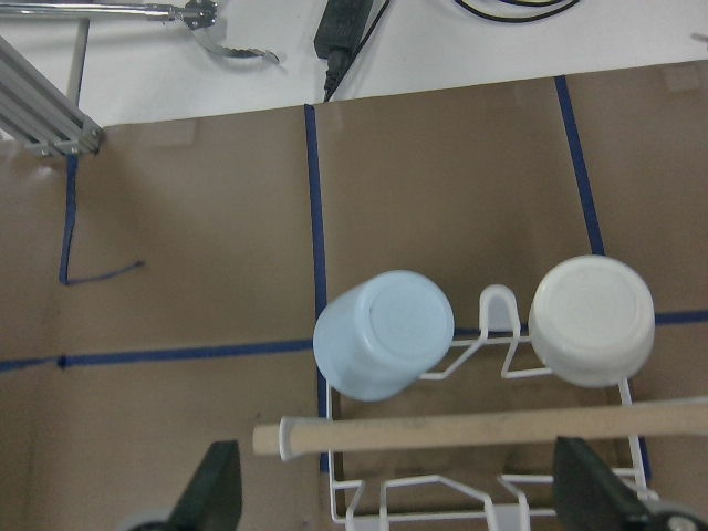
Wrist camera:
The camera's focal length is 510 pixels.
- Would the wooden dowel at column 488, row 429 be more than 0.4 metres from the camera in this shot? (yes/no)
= no
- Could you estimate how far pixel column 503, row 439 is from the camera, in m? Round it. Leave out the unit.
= 0.24
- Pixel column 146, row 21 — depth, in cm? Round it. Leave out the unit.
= 65
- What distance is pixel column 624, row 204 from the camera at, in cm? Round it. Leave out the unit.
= 44
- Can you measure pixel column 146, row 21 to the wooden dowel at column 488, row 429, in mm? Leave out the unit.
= 652
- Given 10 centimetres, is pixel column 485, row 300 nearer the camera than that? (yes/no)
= no
